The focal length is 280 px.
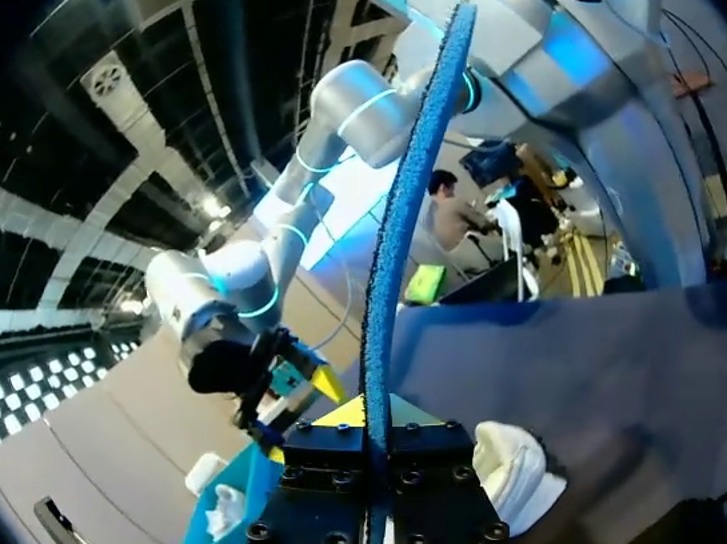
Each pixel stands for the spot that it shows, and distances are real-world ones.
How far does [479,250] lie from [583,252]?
2.652 feet

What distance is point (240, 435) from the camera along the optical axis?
2252 mm

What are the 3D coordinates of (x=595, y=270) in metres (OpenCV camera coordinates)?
(1.460, -0.037, 1.340)

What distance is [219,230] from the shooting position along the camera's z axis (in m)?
6.223

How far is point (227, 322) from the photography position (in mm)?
313

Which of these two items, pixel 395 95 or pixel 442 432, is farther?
pixel 395 95

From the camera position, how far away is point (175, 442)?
1.710m

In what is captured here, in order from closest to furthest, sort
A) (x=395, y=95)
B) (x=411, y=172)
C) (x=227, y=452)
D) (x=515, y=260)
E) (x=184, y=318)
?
(x=411, y=172) < (x=184, y=318) < (x=395, y=95) < (x=515, y=260) < (x=227, y=452)

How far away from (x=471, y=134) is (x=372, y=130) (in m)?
0.324

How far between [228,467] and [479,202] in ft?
9.021

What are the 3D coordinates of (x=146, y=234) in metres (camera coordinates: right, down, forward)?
(-4.466, -0.846, 4.489)

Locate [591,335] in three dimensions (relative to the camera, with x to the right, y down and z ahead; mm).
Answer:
(329, 87, 302)

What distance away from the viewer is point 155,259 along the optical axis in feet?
1.239

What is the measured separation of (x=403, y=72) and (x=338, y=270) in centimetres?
184.3

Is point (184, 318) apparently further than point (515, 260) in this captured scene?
No

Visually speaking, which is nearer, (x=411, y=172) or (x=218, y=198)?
(x=411, y=172)

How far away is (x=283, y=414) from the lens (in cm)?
164.8

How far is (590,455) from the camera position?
174mm

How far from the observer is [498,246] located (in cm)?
182.2

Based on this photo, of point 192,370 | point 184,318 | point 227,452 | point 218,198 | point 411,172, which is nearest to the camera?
point 411,172

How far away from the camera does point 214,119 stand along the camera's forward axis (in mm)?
3988

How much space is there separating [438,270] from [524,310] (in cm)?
146.5

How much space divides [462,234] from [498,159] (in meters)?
0.931
